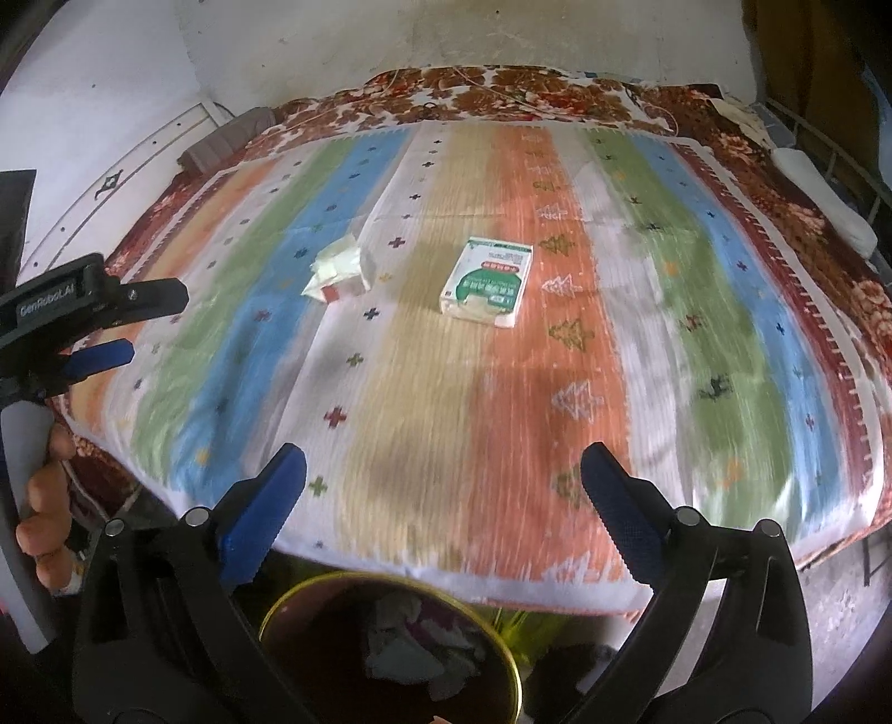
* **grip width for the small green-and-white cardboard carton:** 2.9 in
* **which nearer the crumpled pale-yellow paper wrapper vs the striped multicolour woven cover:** the striped multicolour woven cover
